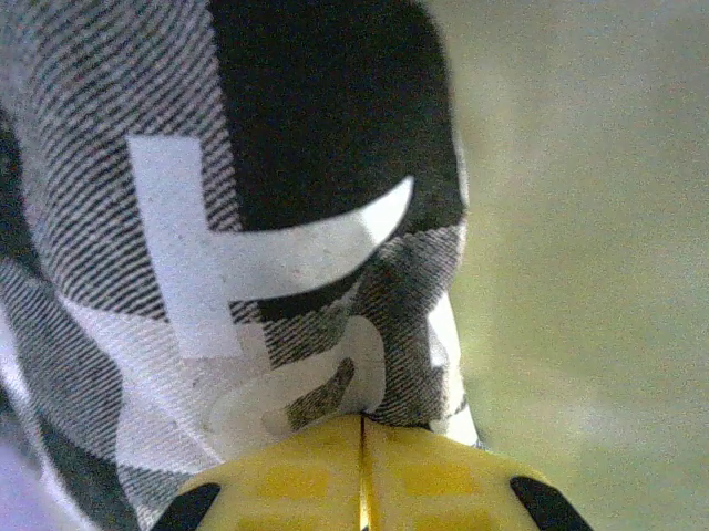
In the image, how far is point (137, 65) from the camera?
0.052 meters

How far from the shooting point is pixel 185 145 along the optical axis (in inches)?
2.21

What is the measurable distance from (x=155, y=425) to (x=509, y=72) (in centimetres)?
8.6

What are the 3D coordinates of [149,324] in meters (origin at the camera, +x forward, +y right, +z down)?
(0.067, -0.033, 0.009)

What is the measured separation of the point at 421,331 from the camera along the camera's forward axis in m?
0.078

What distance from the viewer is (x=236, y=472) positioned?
0.066 meters

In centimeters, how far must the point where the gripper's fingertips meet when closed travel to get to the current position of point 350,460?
2.4

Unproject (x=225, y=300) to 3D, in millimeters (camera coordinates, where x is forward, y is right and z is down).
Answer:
(67, -20, 5)

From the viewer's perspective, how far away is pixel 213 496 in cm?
6.0

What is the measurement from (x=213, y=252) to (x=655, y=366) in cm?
6.8

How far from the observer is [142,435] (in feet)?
0.274

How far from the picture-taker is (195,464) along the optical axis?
85mm

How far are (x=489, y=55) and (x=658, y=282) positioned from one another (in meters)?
0.040

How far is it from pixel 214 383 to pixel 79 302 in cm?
2.5

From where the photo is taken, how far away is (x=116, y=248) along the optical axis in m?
0.061

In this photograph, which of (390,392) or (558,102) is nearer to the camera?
(558,102)

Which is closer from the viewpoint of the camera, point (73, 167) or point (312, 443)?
point (73, 167)

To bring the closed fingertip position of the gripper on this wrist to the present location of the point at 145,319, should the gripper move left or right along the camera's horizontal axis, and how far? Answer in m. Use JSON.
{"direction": "left", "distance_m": 0.035}

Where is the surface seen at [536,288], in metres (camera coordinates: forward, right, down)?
(0.069, 0.029, 0.004)

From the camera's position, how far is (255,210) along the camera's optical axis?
0.060 metres

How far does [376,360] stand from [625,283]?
0.042 meters

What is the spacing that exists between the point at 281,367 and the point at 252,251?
0.076 ft

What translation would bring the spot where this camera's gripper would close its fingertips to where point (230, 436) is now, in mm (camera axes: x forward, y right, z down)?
(-16, -25, -6)
